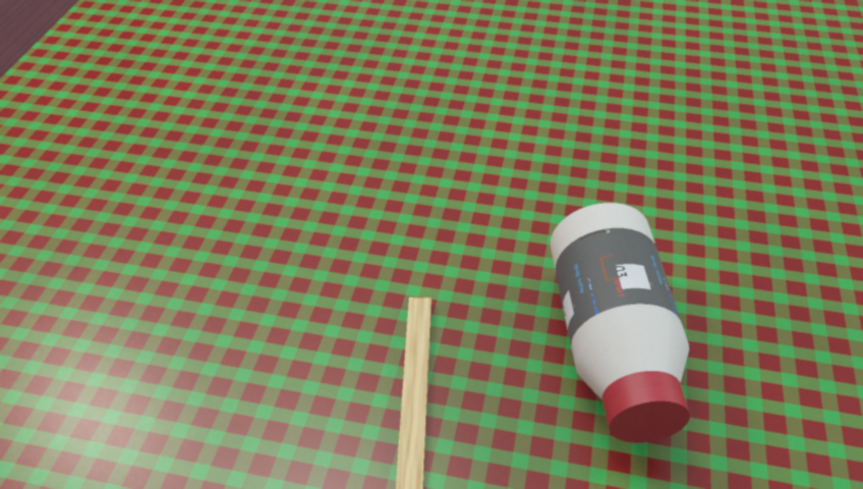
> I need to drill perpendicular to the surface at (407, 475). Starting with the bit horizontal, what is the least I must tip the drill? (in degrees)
90
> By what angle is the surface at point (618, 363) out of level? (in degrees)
44
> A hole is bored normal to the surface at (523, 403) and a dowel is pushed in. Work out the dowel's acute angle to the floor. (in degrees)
90
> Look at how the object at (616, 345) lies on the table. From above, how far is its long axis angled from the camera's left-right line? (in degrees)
87
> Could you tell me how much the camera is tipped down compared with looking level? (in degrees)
47
